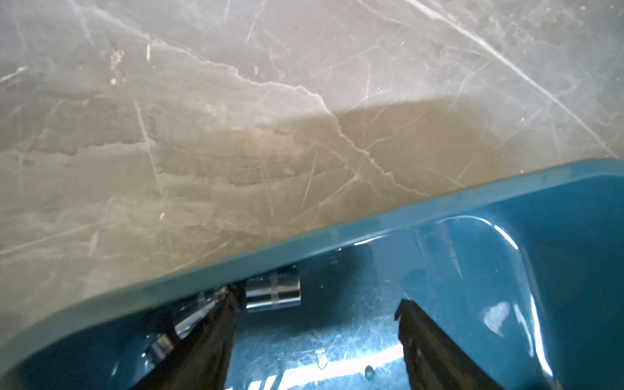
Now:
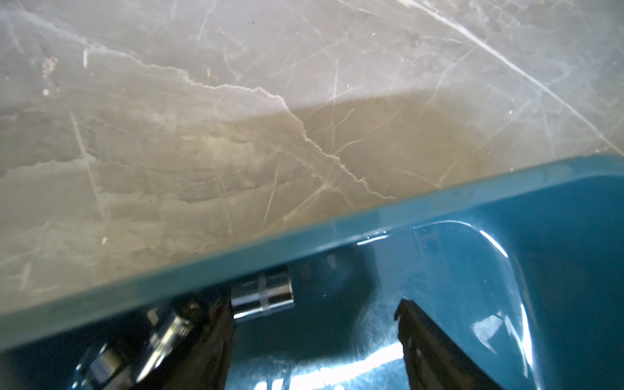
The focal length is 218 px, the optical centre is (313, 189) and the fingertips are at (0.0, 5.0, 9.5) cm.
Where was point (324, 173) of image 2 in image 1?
[355, 166]
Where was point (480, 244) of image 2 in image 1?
[492, 237]
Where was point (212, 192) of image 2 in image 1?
[257, 178]
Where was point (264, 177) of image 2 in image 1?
[302, 166]
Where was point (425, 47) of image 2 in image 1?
[448, 57]
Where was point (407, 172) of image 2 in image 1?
[429, 168]
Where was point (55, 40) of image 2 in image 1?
[122, 35]
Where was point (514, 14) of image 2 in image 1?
[529, 30]
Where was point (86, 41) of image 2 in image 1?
[149, 37]
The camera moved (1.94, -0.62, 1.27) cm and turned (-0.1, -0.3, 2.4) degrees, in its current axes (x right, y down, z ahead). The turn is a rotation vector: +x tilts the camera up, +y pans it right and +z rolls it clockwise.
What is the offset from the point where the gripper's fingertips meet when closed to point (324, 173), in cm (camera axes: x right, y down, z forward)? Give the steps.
Match in image 1: (355, 166)
Lens distortion: small
Corrected for the turn = (355, 166) rotated by (0.1, 0.3, -2.4) degrees = (355, 164)
Parallax in x = 355 - 324 = 31 px
Pixels from centre = 355 - 313 = 42 px
Depth = (focal length * move right - pixels from centre * move ahead) / parallax = (218 * 1.94 - 42 * 1.27) / 31 = (422.92 - 53.34) / 31 = 369.58 / 31 = 11.9 cm
Right of the camera = (x - centre x) * depth / focal length = (324 - 313) * 11.9 / 218 = 0.6 cm
Down from the camera = (y - centre y) * depth / focal length = (173 - 189) * 11.9 / 218 = -0.9 cm
Offset = (right, down, depth) - fingertips = (0.6, -0.9, 11.9) - (0.0, 5.0, 9.5) = (0.6, -5.9, 2.4) cm
If I closed now, would that point be between the fingertips? no
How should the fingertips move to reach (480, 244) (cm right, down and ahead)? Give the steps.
Match in image 1: (492, 237)
Lens distortion: small
Corrected for the turn = (492, 237) rotated by (0.1, 0.3, -2.4) degrees = (496, 229)
Parallax in x = 496 - 480 = 16 px
Pixels from centre = 496 - 313 = 183 px
Depth = (focal length * move right - pixels from centre * move ahead) / parallax = (218 * 1.94 - 183 * 1.27) / 16 = (422.92 - 232.41) / 16 = 190.51 / 16 = 11.9 cm
Right of the camera = (x - centre x) * depth / focal length = (480 - 313) * 11.9 / 218 = 9.1 cm
Down from the camera = (y - centre y) * depth / focal length = (244 - 189) * 11.9 / 218 = 3.0 cm
Offset = (right, down, depth) - fingertips = (9.1, 3.0, 11.9) - (0.0, 5.0, 9.5) = (9.1, -2.0, 2.4) cm
If I closed now, would that point be between the fingertips? no
